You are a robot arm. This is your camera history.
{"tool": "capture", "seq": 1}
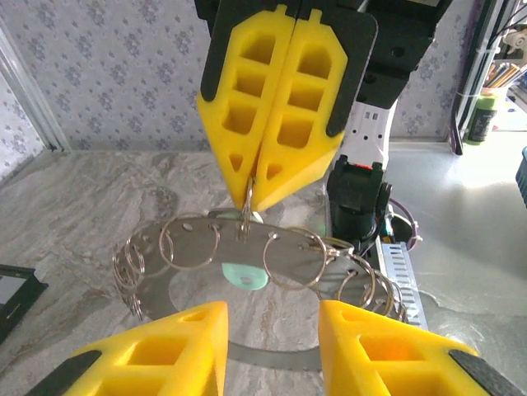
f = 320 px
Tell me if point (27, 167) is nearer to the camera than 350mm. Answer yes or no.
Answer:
no
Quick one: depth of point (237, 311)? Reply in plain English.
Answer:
456mm or so.
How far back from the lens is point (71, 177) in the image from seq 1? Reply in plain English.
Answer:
Roughly 727mm.
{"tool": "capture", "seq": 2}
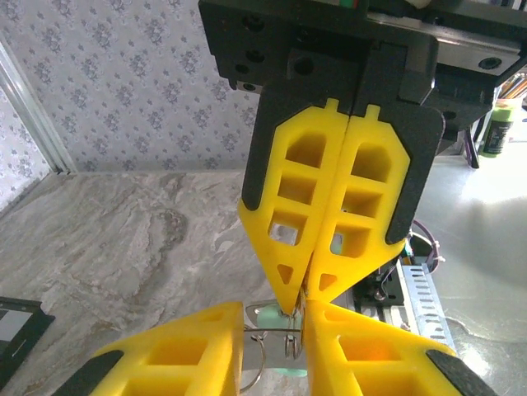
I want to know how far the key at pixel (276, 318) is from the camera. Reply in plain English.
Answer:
It's 105mm away.
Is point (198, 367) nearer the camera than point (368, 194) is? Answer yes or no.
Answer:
yes
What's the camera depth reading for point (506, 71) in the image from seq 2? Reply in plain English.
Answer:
102mm or so.
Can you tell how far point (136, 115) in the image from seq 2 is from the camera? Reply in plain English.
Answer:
Somewhere near 779mm.
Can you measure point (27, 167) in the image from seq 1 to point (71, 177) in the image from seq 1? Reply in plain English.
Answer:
Estimated: 146mm.
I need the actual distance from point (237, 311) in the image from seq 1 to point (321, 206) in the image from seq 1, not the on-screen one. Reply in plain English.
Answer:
The distance is about 254mm.
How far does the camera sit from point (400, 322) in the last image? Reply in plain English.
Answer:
Roughly 434mm from the viewpoint.
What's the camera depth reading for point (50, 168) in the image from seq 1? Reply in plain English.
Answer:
763mm.
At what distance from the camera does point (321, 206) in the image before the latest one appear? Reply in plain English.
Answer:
607mm or so.
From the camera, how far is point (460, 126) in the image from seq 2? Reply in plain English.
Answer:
Maybe 126mm.
